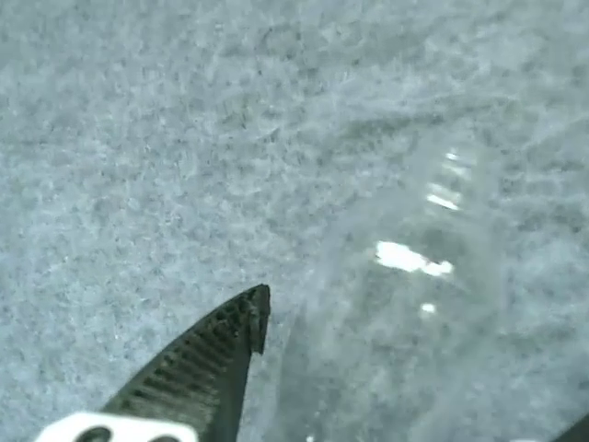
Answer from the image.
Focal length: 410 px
> Depth reading at the spot at (x=211, y=369) in inches?
3.7in.
> Taking 1.4in as the threshold, is the spot at (x=169, y=408) beyond it from the camera? (Y/N)
Y.
> In this picture, how far from the camera is the spot at (x=132, y=390) in inches?
3.4in.
